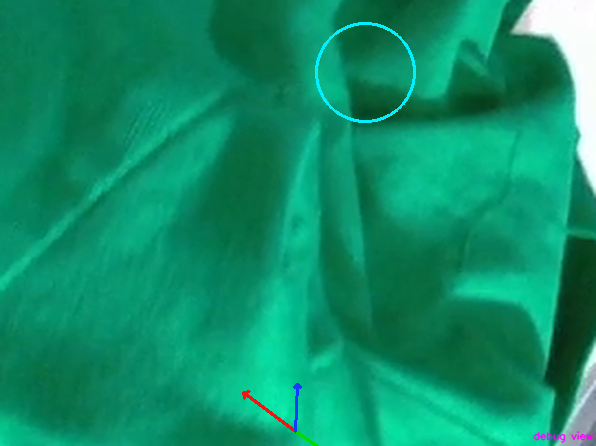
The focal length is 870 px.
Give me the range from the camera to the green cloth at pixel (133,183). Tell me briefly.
About 127 mm.
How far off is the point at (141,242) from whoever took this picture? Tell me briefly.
Estimated at 126 mm.
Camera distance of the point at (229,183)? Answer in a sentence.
The depth is 132 mm.
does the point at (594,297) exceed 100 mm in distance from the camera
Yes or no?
yes
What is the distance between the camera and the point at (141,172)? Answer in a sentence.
That's 128 mm.
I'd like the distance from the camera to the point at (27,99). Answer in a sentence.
The point at (27,99) sits about 127 mm away.
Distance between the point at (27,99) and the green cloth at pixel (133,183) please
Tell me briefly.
Looks like 20 mm.
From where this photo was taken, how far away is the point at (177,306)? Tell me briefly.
124 mm.
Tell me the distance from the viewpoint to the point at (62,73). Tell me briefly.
About 129 mm.
